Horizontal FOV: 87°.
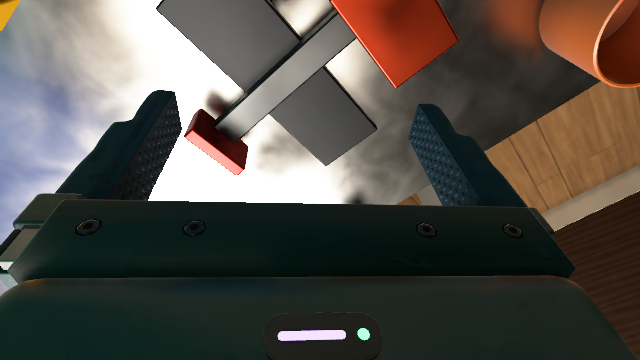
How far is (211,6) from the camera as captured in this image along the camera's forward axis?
262mm

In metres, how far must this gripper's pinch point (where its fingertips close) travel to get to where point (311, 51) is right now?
0.137

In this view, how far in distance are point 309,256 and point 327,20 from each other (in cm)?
24.1

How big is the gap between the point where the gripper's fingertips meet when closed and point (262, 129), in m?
0.192

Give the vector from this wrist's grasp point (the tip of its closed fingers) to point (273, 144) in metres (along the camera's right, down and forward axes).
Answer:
(-0.040, -0.007, 0.197)

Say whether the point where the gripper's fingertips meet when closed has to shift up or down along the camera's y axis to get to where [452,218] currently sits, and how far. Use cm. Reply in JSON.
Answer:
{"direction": "down", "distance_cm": 4.0}

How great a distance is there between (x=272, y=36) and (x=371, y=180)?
19.7cm

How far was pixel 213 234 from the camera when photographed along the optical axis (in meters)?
0.069

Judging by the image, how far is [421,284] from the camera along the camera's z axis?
64 millimetres

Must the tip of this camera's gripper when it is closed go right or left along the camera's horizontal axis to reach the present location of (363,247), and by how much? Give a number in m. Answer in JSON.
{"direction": "right", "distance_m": 0.019}

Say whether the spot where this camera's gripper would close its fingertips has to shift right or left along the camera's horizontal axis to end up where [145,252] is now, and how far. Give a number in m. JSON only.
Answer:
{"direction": "left", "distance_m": 0.024}

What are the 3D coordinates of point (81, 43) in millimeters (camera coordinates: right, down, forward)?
(-199, -114, 281)

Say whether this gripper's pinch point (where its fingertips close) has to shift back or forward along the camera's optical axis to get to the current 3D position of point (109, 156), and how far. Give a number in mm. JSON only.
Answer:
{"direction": "back", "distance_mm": 54}

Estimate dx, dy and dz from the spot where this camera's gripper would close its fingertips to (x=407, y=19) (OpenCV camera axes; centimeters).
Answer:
(6.3, -6.8, 4.5)

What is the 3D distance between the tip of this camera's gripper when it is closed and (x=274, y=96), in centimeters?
14.7

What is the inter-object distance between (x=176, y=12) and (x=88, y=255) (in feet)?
0.841

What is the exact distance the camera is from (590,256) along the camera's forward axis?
1.619m

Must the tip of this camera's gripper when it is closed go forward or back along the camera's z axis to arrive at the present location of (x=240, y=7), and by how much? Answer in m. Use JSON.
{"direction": "forward", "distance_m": 0.103}

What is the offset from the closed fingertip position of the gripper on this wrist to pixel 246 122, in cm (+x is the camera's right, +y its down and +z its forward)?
(-5.9, -2.3, 15.1)

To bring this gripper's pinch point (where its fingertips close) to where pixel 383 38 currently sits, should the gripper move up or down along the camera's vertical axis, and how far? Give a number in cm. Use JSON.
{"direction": "up", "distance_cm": 5.9}
